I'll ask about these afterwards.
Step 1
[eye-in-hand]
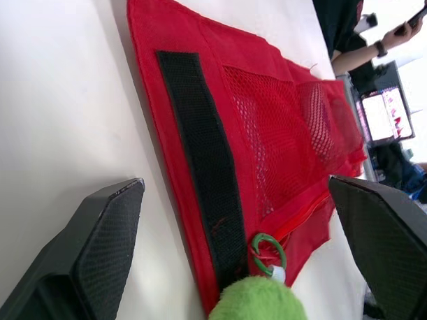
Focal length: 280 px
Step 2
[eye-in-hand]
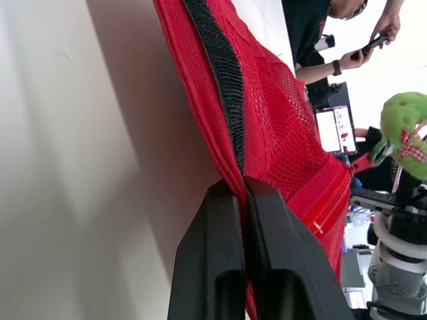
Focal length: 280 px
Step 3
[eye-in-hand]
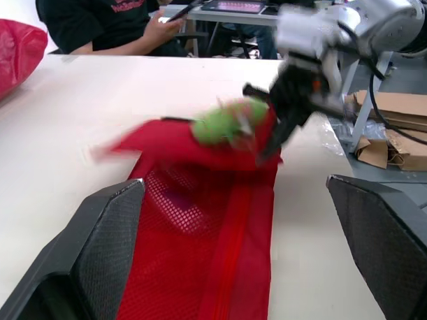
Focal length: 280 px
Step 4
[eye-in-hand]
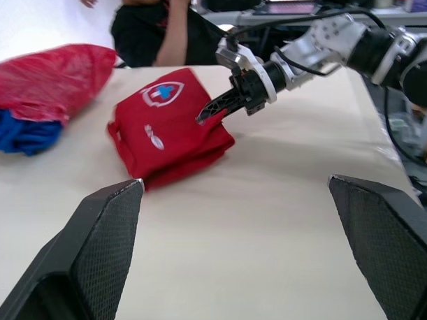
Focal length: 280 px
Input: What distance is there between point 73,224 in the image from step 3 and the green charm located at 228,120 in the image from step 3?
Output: Around 22.3cm, point to point.
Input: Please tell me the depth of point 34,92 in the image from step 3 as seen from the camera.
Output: Depth: 50.8cm.
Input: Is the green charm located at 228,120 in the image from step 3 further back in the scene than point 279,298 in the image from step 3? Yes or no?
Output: yes
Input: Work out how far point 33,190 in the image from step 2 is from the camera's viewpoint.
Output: It's 7.6cm away.
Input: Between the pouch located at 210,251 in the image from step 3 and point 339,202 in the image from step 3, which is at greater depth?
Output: The pouch located at 210,251 in the image from step 3.
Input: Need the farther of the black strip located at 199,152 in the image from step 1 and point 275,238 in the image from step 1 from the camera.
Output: Point 275,238 in the image from step 1 is further.
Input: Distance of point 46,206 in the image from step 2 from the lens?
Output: 7.8cm or so.
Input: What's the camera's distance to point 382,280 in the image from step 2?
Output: About 29.5cm from the camera.
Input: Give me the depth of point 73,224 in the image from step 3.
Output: Roughly 6.5cm from the viewpoint.
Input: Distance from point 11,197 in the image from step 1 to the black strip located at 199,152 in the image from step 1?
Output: That's roughly 6.7cm.
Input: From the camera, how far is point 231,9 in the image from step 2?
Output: Close to 18.3cm.
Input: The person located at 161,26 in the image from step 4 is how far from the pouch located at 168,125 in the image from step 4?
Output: About 65.4cm apart.
